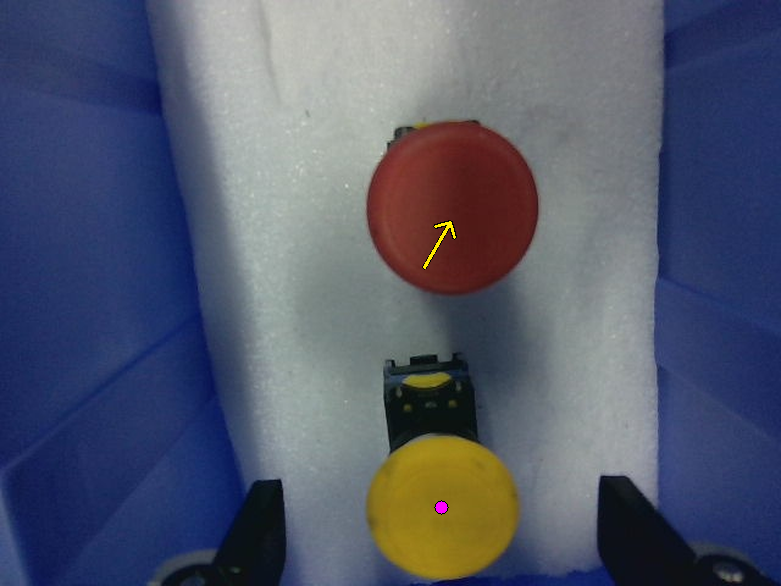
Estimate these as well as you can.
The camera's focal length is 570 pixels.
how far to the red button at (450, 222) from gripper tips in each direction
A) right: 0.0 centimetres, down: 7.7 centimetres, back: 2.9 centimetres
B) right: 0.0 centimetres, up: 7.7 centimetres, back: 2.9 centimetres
B
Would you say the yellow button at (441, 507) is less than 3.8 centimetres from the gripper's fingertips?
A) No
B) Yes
B
